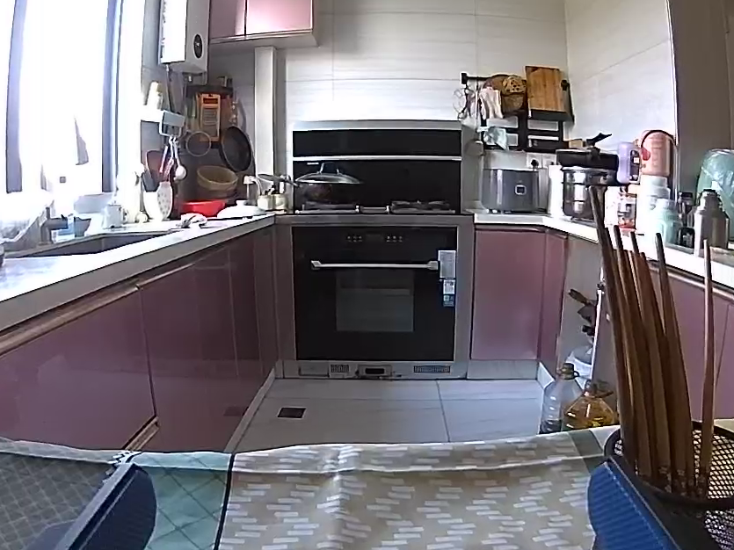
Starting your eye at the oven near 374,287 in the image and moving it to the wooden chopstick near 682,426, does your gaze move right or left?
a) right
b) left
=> a
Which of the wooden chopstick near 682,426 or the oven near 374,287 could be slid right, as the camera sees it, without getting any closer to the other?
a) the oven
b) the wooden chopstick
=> b
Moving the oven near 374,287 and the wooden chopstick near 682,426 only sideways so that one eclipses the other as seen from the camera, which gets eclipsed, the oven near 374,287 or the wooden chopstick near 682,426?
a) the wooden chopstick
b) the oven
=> b
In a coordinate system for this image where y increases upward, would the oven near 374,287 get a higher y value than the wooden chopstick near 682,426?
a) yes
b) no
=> a
